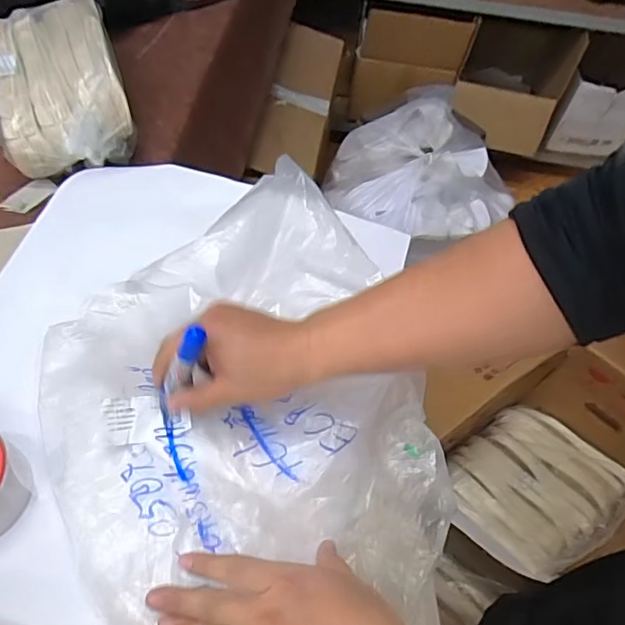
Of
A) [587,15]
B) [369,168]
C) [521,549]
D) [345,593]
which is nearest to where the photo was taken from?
[345,593]

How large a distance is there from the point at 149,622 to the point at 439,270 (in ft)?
1.036

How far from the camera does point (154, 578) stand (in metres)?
0.355

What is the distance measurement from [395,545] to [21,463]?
1.008ft

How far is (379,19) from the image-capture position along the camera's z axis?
156.7 centimetres

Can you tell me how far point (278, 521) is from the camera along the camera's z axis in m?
0.393

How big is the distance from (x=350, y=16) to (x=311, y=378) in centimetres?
144.0

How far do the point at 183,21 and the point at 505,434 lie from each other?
1.001 meters

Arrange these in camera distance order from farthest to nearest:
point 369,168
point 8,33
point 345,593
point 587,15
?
point 587,15, point 369,168, point 8,33, point 345,593

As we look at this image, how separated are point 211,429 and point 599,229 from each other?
12.16 inches

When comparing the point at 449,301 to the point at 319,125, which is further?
the point at 319,125

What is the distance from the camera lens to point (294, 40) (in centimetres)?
147.5

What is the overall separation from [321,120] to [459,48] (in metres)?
0.569

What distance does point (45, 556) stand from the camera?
364 millimetres

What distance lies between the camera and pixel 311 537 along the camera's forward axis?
0.398 meters

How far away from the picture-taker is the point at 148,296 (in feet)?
1.367

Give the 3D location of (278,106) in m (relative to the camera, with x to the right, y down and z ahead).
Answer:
(-0.083, -0.444, 1.244)

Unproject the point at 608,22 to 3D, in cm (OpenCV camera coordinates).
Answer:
(79.5, -76.4, 162.2)

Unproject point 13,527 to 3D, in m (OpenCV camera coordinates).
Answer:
(-0.232, 0.168, 0.370)

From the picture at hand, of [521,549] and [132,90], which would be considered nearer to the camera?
[132,90]

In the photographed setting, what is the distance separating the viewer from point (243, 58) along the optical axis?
1.049 metres

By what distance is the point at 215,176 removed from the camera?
0.604 metres

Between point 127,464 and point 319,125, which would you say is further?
point 319,125
